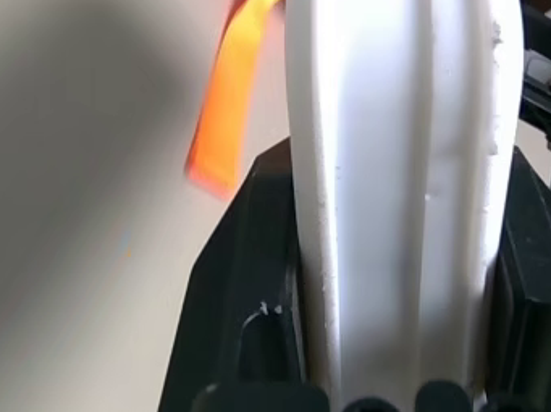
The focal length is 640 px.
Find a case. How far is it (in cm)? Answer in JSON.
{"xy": [395, 112], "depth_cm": 7.8}
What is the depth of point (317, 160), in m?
0.079
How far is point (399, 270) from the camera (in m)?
0.085
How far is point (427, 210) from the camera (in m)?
0.082
